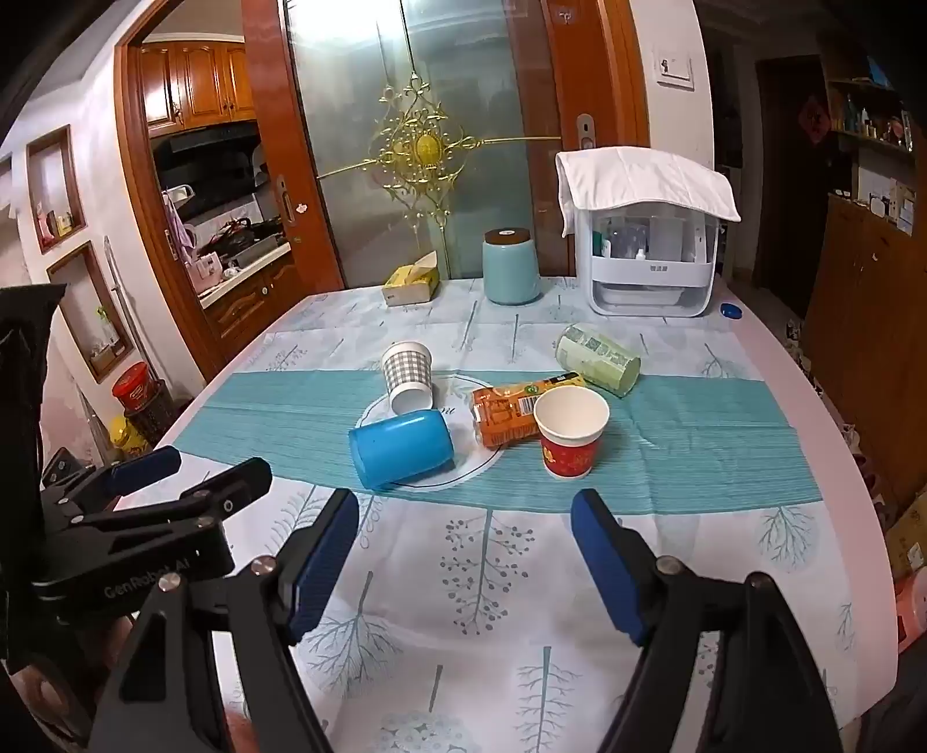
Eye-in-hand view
[request] An arrow in the image starts at the red paper cup at x=571, y=414 and ends at the blue cup at x=407, y=445. Ignoring vertical movement, which way does it point, right or left?
[reply] left
[request] Seen from the camera, does reaching the blue cup at x=407, y=445 from its left put the hand between the red paper cup at x=571, y=414 and the blue cup at x=407, y=445?
[reply] no
